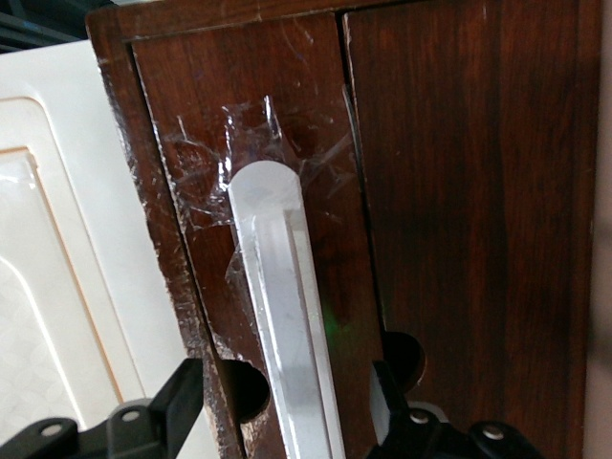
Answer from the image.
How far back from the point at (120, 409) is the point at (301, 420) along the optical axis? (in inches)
1.7in
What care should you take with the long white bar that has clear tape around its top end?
Grip it squarely, move it gently.
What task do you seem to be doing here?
You seem to be reaching for a white handle to open a dark wooden door.
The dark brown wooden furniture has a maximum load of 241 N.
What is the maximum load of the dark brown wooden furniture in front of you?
Its maximum load is 241 N.
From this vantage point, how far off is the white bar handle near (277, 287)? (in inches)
5.3in
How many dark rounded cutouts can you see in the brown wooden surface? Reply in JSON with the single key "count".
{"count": 2}
